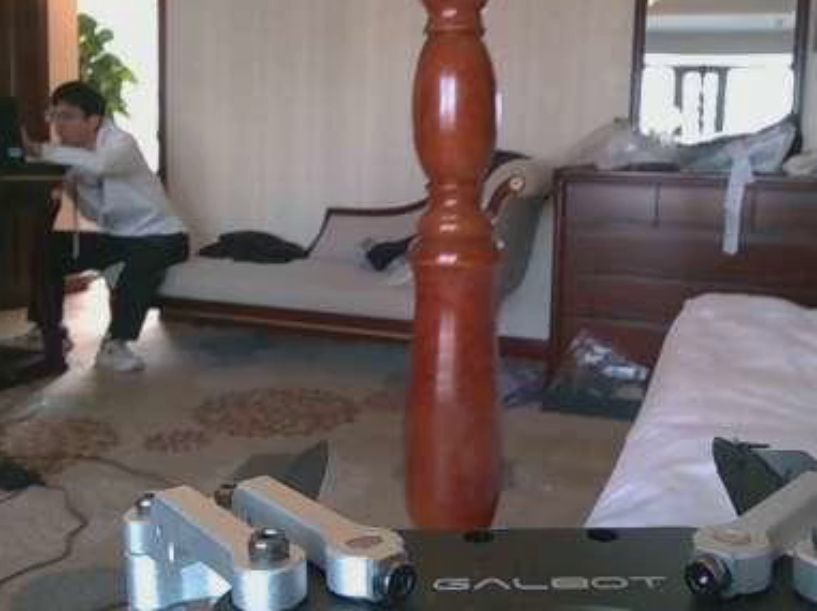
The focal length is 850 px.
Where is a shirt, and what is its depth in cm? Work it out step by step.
Position in the image: (119, 196)
Endpoints: (78, 209), (148, 168)
Size in the image = sqrt((148 - 78)^2 + (209 - 168)^2) = 81 px
Physical size ≈ 33.2 cm
Depth = focal length * physical size / size in the image = 850 * 33.2 / 81 = 348.4 cm
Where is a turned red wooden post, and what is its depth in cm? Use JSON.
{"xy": [453, 384], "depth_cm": 78.3}
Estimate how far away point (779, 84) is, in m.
3.495
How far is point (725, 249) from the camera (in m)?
3.170
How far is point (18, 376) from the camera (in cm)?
314.2
